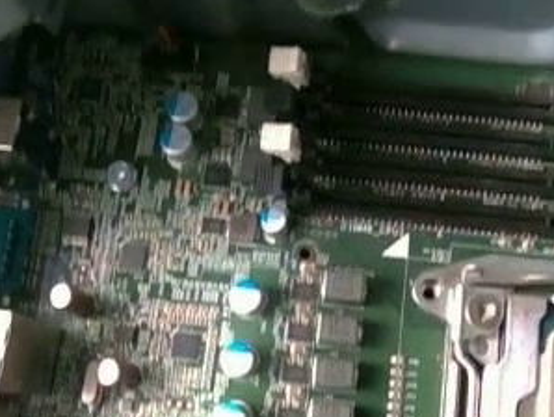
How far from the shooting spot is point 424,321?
0.584ft

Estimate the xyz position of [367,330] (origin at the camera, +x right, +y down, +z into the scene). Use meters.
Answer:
(0.022, 0.030, 0.179)

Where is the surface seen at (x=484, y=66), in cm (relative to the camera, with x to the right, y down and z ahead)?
(5.6, -3.8, 19.5)

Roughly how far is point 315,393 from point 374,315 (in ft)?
0.079

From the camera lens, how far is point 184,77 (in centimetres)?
20.2

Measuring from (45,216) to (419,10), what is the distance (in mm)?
109

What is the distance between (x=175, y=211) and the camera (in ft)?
0.631

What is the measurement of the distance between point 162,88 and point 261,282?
0.059 metres

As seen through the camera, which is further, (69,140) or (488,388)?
(69,140)

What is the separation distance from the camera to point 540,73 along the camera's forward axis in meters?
0.192

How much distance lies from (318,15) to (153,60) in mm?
47

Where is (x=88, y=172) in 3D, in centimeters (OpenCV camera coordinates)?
(-4.9, -0.9, 19.7)

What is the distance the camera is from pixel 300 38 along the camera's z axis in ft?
0.660

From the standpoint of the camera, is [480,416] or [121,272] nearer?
[480,416]

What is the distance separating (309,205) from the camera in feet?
0.605

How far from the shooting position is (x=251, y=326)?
0.182 metres

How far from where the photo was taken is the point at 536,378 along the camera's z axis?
165 mm

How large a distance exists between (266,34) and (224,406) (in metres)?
0.098

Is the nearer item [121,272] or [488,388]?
[488,388]

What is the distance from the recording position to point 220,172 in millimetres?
193

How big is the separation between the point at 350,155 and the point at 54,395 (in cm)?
9.4
